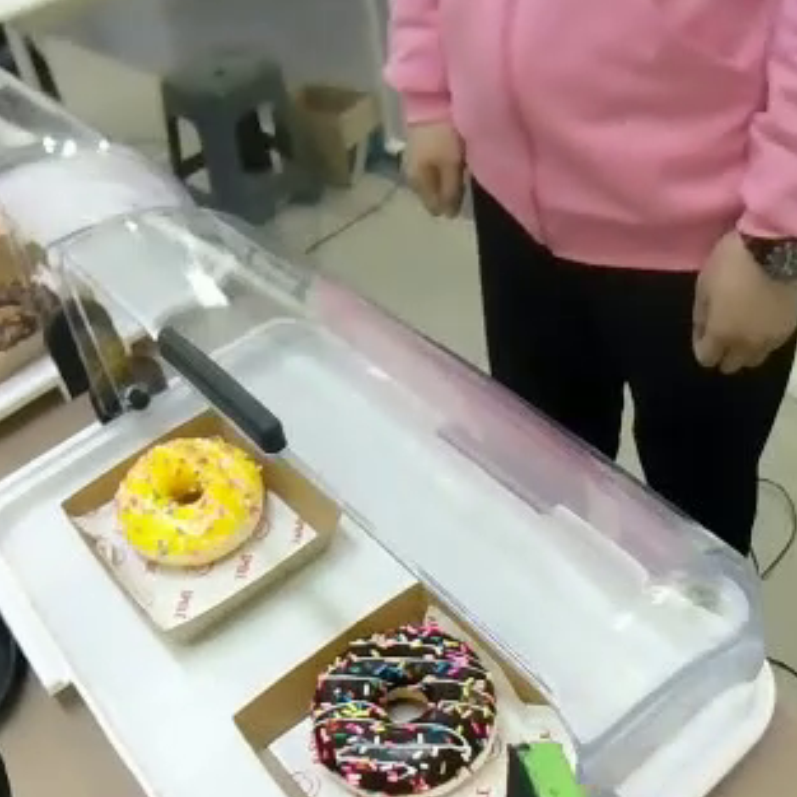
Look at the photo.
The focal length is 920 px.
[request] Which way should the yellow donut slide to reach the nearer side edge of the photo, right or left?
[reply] Left
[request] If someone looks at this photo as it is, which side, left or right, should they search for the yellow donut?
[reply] Left
